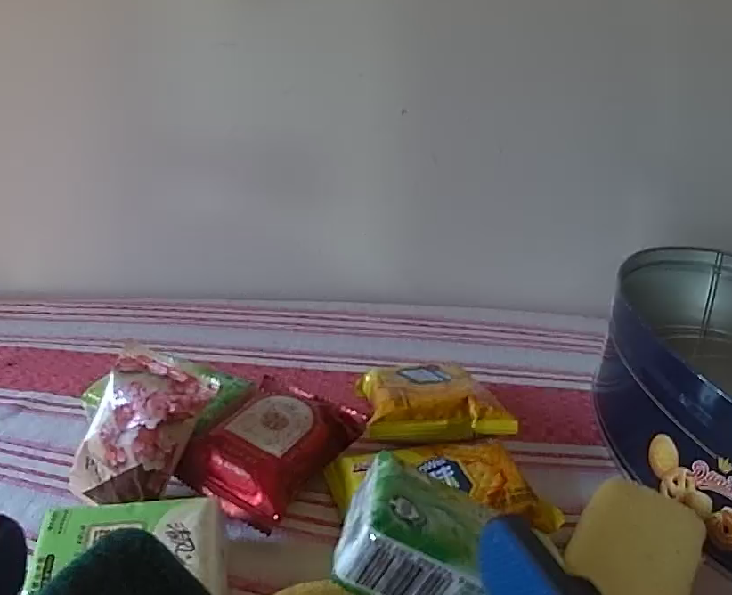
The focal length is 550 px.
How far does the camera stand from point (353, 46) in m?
0.335

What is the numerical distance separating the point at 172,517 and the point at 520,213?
0.305 metres

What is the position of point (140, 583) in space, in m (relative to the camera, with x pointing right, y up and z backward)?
(-0.053, -0.070, -0.112)

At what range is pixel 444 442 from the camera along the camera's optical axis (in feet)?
0.725

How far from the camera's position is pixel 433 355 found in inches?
13.02

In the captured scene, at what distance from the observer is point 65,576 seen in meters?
0.106

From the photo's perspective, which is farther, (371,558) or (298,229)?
(298,229)

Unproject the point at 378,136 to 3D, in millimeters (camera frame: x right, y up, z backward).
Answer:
(11, 108, -359)

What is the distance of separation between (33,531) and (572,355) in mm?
320

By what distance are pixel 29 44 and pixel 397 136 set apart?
287mm

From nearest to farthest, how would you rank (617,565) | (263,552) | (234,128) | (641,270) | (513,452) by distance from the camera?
(617,565) < (263,552) < (513,452) < (641,270) < (234,128)

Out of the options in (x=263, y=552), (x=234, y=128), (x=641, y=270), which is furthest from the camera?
(x=234, y=128)

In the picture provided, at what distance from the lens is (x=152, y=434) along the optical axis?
7.64 inches

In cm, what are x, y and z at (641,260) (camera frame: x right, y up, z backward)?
(18.1, 2.8, -32.3)

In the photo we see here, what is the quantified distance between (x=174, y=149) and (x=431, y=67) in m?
0.188

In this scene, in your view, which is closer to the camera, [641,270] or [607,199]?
[641,270]

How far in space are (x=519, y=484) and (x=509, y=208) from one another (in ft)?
0.734

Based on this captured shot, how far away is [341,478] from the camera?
212mm

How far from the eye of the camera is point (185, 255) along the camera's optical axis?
399 millimetres

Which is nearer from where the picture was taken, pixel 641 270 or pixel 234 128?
pixel 641 270

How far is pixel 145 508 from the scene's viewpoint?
0.168 metres

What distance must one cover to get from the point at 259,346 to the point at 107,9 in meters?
0.269

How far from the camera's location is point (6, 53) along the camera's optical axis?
0.332 meters
